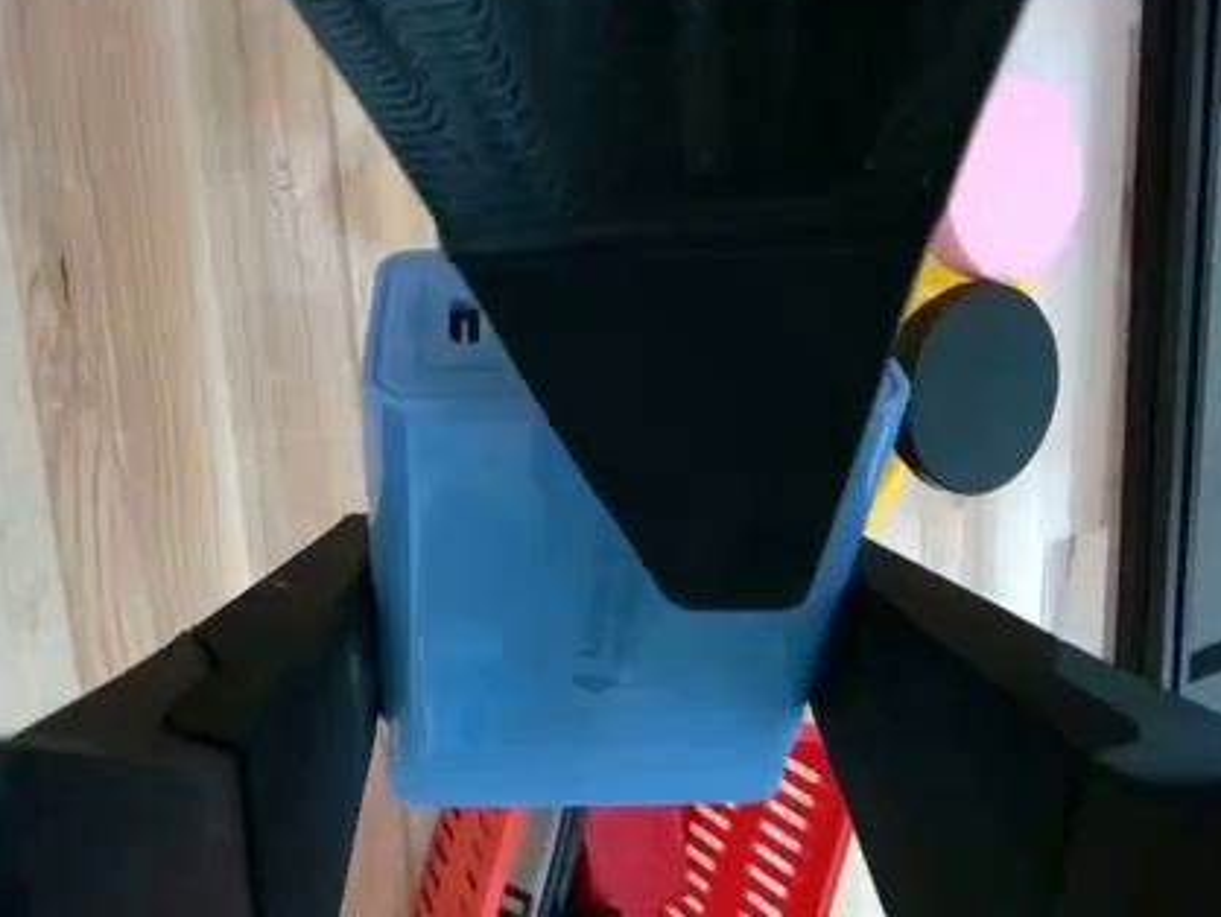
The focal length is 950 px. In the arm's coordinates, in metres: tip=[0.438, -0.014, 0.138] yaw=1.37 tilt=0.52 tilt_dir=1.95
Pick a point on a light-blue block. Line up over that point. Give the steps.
Light-blue block: at (573, 608)
Going straight down, the gripper lands at: (597, 561)
Error right in the picture ≈ -0.016 m
Error up in the picture ≈ 0.002 m
Picture right, in the arm's axes = (cos(yaw), sin(yaw)) = (cos(1.37), sin(1.37)) = (0.199, 0.980)
Picture up, in the arm's axes = (-sin(yaw), cos(yaw)) = (-0.980, 0.199)
Move = error right * picture right + error up * picture up = -0.016 * (0.199, 0.980) + 0.002 * (-0.980, 0.199) = (-0.005, -0.015) m
Target = tip + move = (0.438, -0.014) + (-0.005, -0.015) = (0.433, -0.029) m
Distance to move = sqrt((-0.005)^2 + (-0.015)^2) = 0.016 m
Lined up to begin with (within 0.02 m)? 0.016 < 0.02, so yes
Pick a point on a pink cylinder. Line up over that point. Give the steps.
Pink cylinder: at (1012, 173)
Going straight down, the gripper lands at: (597, 561)
Error right in the picture ≈ 0.125 m
Error up in the picture ≈ 0.058 m
Picture right, in the arm's axes = (cos(yaw), sin(yaw)) = (cos(1.37), sin(1.37)) = (0.199, 0.980)
Picture up, in the arm's axes = (-sin(yaw), cos(yaw)) = (-0.980, 0.199)
Move = error right * picture right + error up * picture up = 0.125 * (0.199, 0.980) + 0.058 * (-0.980, 0.199) = (-0.032, 0.134) m
Target = tip + move = (0.438, -0.014) + (-0.032, 0.134) = (0.406, 0.120) m
Distance to move = sqrt((-0.032)^2 + 0.134^2) = 0.138 m
Lined up to begin with (within 0.02 m)? 0.138 >= 0.02, so no
